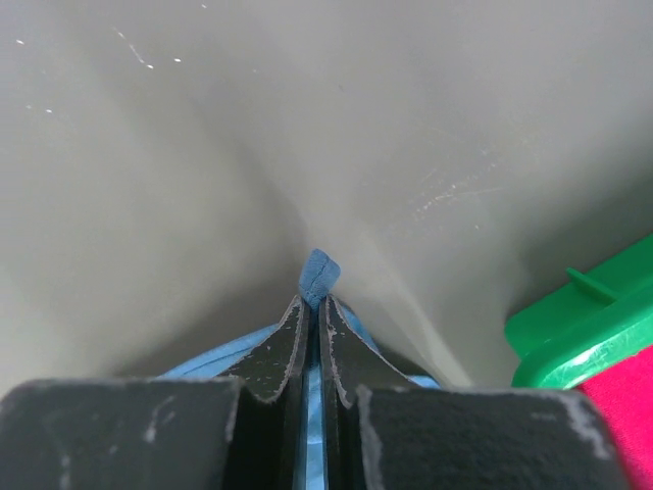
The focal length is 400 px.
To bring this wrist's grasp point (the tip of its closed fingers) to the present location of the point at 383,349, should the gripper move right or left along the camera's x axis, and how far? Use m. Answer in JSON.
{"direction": "right", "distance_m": 0.031}

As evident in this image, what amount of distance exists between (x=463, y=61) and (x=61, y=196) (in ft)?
0.607

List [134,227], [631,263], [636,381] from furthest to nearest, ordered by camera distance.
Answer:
1. [134,227]
2. [631,263]
3. [636,381]

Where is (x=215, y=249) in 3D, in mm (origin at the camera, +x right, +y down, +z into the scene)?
(-51, 1, 184)

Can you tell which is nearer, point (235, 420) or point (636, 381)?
point (235, 420)

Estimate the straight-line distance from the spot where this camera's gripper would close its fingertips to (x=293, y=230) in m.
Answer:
0.044

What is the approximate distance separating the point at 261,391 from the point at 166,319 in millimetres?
143

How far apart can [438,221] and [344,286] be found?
2.03 inches

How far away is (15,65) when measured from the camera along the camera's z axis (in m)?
0.167

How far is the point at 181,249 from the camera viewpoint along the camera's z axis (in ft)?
0.606

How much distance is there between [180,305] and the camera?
0.628 ft

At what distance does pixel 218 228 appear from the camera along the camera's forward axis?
18.1 cm

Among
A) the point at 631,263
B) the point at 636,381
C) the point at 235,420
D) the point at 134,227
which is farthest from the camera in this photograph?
the point at 134,227

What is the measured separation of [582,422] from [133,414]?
36mm

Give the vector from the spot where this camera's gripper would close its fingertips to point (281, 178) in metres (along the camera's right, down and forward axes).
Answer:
(-0.016, -0.051, 0.026)

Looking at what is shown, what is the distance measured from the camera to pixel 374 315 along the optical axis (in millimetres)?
189

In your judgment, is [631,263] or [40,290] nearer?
[631,263]

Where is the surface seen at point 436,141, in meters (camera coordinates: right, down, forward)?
(0.047, -0.045, 0.169)

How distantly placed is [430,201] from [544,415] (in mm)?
150

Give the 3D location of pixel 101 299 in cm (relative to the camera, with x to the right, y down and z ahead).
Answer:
(-10.9, 2.5, 19.2)

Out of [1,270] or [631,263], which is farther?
[1,270]

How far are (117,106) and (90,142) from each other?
0.81 inches

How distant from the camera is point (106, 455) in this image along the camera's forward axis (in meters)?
0.030

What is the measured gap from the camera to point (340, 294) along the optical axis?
187 mm

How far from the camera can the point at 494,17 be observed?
157 mm

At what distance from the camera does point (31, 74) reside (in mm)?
168

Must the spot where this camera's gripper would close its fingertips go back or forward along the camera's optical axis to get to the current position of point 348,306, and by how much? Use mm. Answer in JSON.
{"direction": "forward", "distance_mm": 39}
